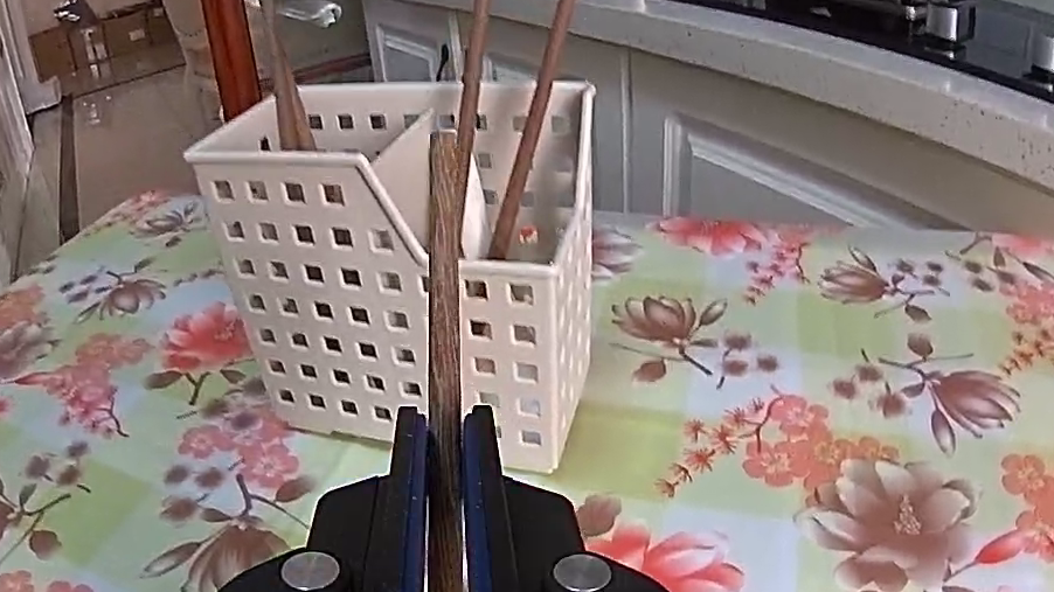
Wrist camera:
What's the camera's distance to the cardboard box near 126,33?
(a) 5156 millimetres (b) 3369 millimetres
a
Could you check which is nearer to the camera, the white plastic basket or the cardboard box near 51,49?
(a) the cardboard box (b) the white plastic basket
b
